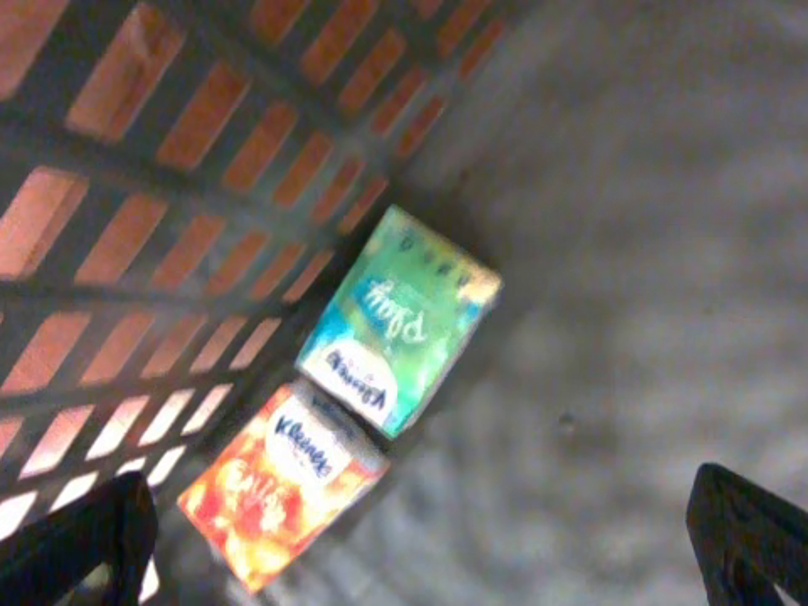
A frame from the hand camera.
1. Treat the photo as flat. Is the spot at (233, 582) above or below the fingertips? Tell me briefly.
In the photo, the spot at (233, 582) is below the fingertips.
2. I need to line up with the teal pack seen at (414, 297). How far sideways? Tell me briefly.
Estimate: 0.4 cm left.
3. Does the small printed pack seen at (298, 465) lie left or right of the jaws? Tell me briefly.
Left, no doubt.
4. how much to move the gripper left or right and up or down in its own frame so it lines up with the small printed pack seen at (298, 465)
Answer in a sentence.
Shift 5.0 cm left and 8.1 cm down.
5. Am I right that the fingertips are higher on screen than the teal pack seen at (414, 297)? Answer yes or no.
No.
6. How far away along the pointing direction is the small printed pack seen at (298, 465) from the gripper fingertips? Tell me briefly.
Looks like 9.5 cm.
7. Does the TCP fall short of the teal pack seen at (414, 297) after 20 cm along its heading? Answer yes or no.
no
